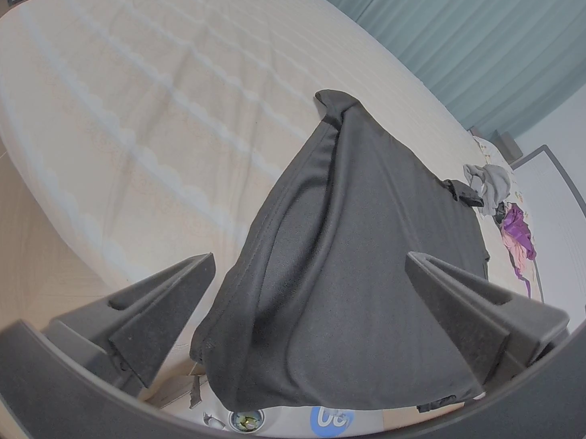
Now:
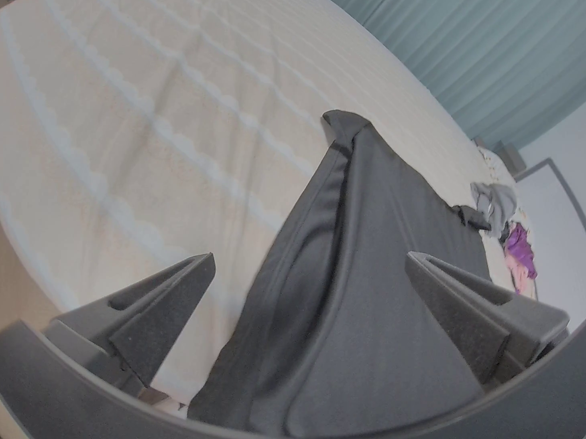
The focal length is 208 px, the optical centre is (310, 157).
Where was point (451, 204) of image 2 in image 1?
[442, 179]
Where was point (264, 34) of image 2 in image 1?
[261, 28]
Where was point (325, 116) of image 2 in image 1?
[317, 95]
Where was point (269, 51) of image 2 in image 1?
[266, 42]
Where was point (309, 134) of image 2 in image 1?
[303, 109]
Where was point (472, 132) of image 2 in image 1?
[467, 122]
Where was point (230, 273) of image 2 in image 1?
[236, 208]
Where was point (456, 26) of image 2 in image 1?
[446, 19]
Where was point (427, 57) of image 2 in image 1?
[421, 50]
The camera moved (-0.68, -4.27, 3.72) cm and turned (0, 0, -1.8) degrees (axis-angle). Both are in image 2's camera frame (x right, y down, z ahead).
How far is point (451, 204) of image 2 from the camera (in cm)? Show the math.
In image 1: (442, 179)
Lens distortion: too large to triangulate
Depth by eye: about 43.0 cm
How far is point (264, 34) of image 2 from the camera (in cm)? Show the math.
In image 1: (261, 28)
Lens distortion: too large to triangulate
Depth by eye: about 35.1 cm
